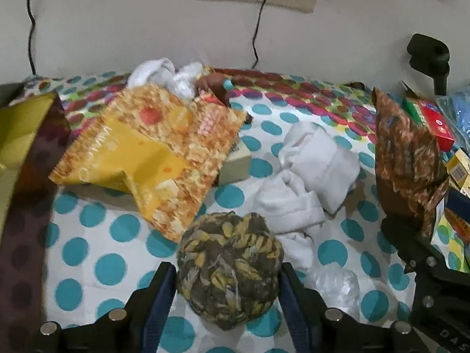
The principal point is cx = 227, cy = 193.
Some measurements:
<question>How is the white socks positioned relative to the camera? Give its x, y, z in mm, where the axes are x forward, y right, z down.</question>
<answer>179, 64, -16</answer>
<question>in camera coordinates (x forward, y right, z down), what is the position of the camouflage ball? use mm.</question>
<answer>93, 2, 28</answer>
